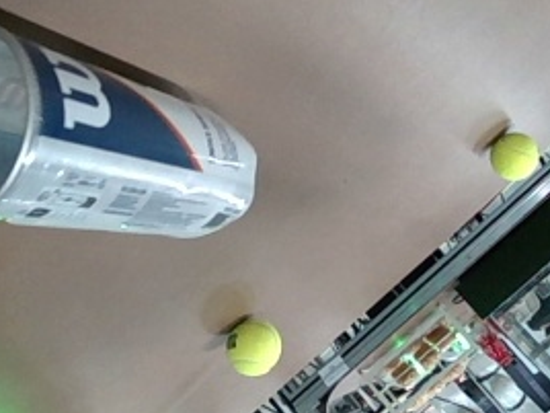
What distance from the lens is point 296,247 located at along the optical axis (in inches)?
34.38

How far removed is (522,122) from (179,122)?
2.753 feet

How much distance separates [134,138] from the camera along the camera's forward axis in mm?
349

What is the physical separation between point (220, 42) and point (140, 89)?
0.303 ft

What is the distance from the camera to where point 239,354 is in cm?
95.2

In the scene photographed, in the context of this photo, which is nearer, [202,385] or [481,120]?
[481,120]

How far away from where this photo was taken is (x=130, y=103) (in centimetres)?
35.2

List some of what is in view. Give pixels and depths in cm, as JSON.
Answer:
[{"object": "can", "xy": [54, 134], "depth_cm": 30.4}]

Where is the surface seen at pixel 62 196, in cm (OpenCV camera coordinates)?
(-8.5, -0.4, 32.5)

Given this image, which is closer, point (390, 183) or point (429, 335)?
point (390, 183)

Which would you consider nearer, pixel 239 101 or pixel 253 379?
pixel 239 101

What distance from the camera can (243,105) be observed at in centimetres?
52.8

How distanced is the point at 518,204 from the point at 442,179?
1043mm

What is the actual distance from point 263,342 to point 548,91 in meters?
0.53

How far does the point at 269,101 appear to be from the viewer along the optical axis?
0.55 meters

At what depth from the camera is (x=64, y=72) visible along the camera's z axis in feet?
1.04

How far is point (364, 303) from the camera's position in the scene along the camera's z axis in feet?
4.71

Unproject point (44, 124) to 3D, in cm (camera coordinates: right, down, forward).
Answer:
(-8.5, -3.0, 29.9)
